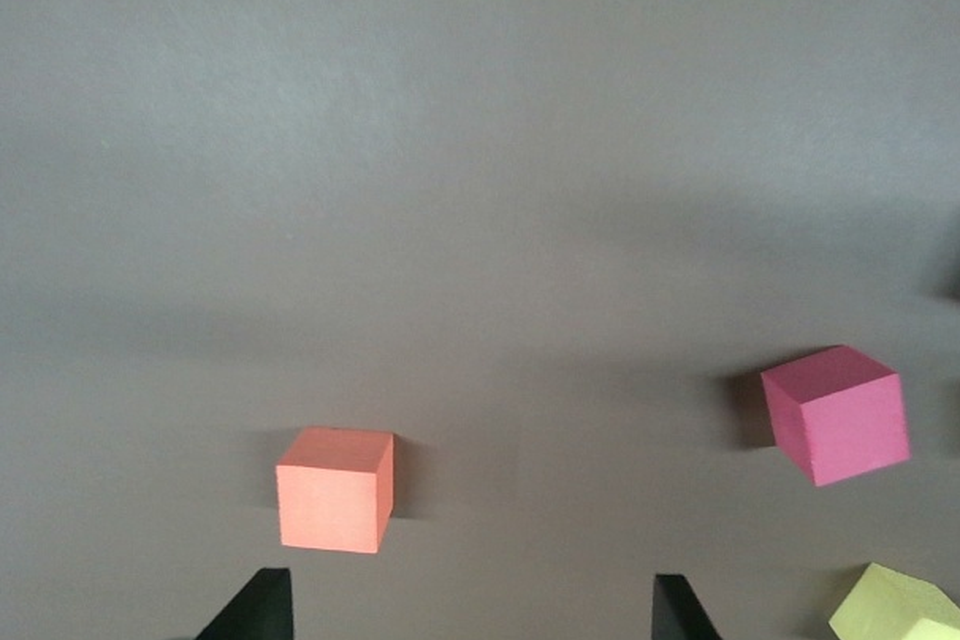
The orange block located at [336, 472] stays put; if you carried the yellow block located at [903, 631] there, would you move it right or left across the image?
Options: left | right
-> left
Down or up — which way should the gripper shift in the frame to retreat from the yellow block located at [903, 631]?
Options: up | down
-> up
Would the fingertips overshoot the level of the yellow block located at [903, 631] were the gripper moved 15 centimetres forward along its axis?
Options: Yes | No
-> No
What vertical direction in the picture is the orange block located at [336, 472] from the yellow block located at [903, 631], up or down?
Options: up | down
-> up
